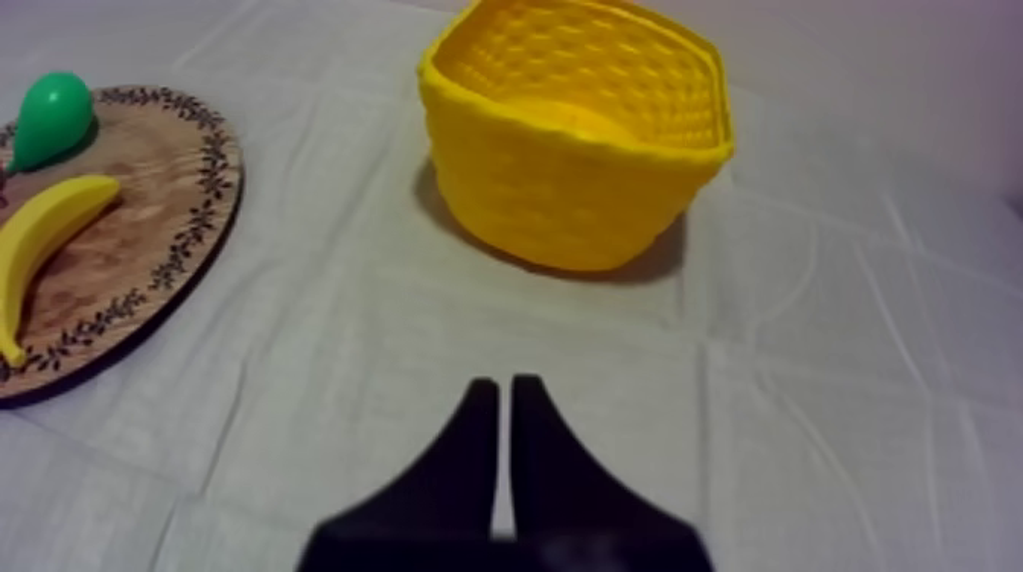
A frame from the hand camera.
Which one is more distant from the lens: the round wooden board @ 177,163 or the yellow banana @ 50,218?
the round wooden board
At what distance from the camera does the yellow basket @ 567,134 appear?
approx. 11in
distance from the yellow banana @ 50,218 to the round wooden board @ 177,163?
approx. 4in
